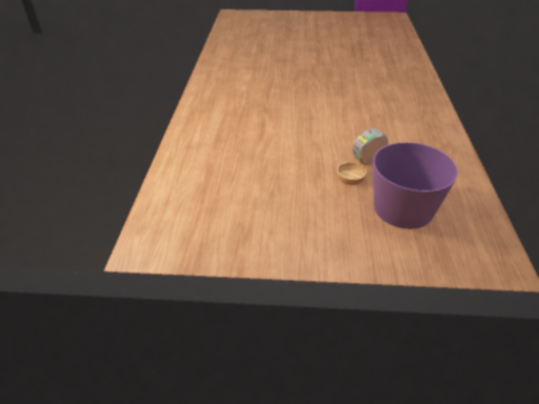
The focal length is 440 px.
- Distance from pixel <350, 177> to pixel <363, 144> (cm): 8.1 centimetres
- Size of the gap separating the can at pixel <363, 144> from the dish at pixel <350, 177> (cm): 0.9 centimetres
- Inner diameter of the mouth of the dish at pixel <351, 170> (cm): 6.3 centimetres
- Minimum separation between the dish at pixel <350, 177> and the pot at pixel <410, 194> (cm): 4.6 centimetres
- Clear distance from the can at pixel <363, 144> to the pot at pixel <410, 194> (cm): 8.3 centimetres
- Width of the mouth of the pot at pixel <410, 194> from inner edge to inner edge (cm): 15.9 centimetres
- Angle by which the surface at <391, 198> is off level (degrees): 81°
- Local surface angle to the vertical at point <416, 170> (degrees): 9°
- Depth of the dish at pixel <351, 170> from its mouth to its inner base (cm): 1.9 centimetres
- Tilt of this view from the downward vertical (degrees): 49°
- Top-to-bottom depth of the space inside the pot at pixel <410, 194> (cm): 11.1 centimetres
